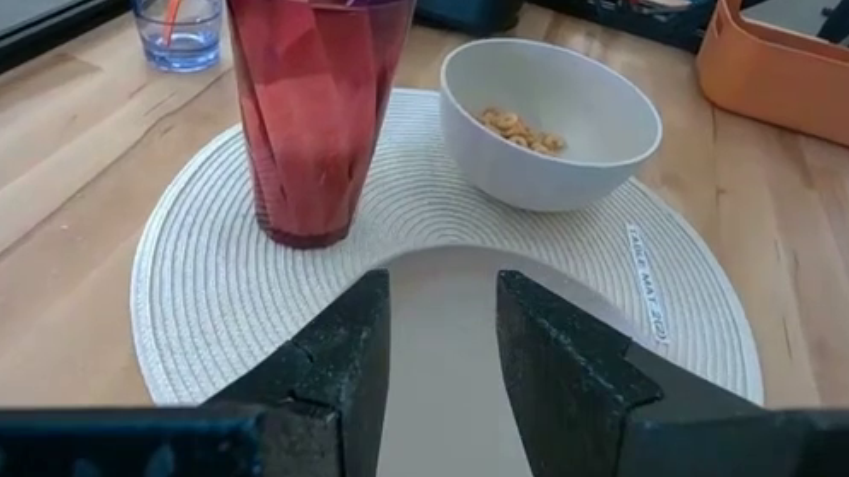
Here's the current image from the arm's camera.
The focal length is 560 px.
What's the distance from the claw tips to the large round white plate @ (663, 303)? 28.5 cm.
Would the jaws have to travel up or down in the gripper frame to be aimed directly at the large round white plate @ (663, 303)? Down.
